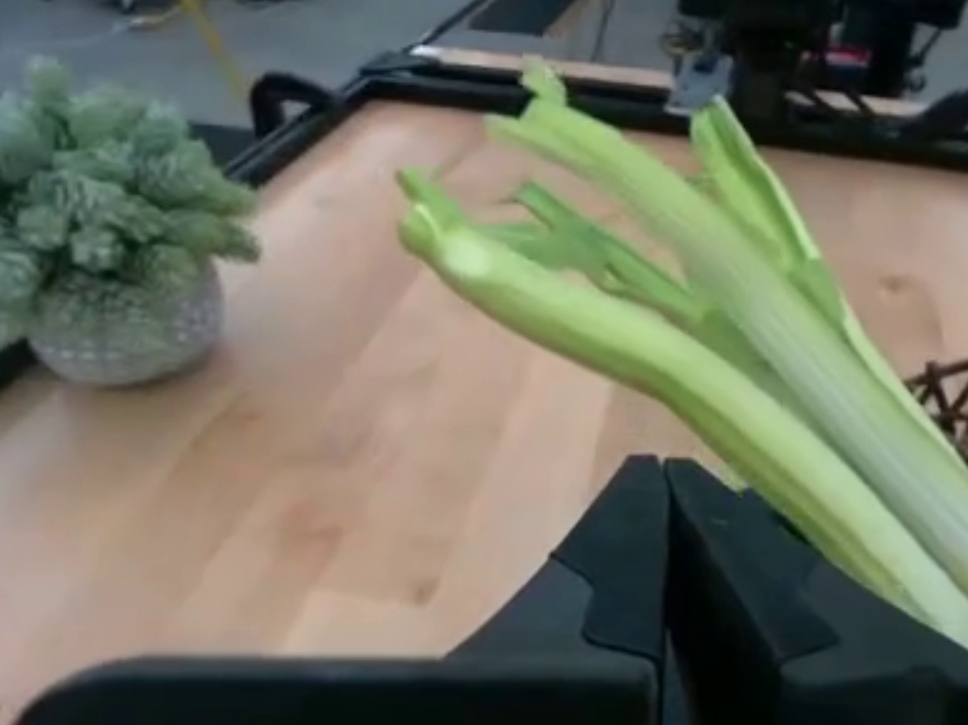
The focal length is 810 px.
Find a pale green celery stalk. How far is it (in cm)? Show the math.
Position in the image: (579, 321)
Endpoints: (408, 196), (963, 593)
Size in the image = √((963 - 408)² + (593 - 196)²) = 682 px
Real size ≈ 17.1 cm
Distance = focal length × real size / size in the image = 810 × 17.1 / 682 = 20.3 cm
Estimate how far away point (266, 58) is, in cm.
352.8
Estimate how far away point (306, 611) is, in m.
0.313
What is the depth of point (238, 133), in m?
2.876
